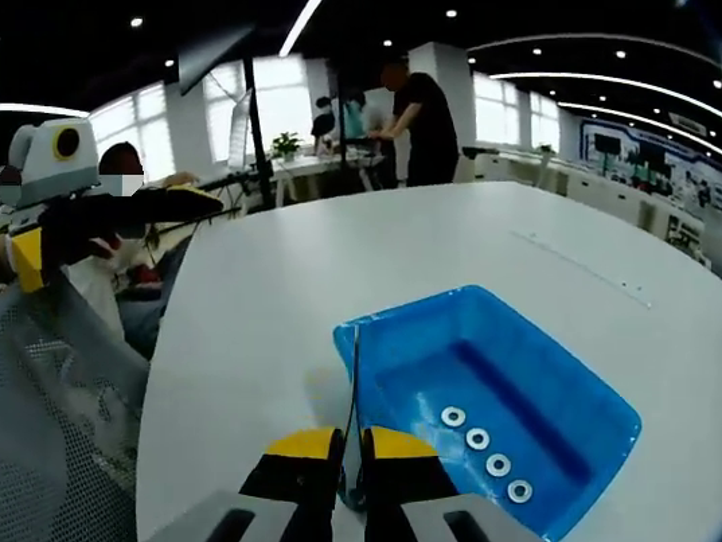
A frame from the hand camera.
Query: How far is point x=300, y=73 from me, looking through this camera?
Result: 3482 millimeters.
Query: How far is point x=351, y=260 from me, looking through this camera?
Result: 395 millimeters.
Query: How far is point x=432, y=222 from me, looking through this camera?
Result: 533 millimeters.
Query: How far is point x=172, y=159 from me, looking through this camera?
Result: 3291 millimeters.
Query: How far is point x=328, y=69 from me, looking through this camera?
Result: 1658 millimeters.
Query: How far is point x=518, y=273 from me, looking through this camera?
Result: 336 millimeters.
Query: What's the camera depth reading for point x=578, y=327?
Result: 228 millimeters.
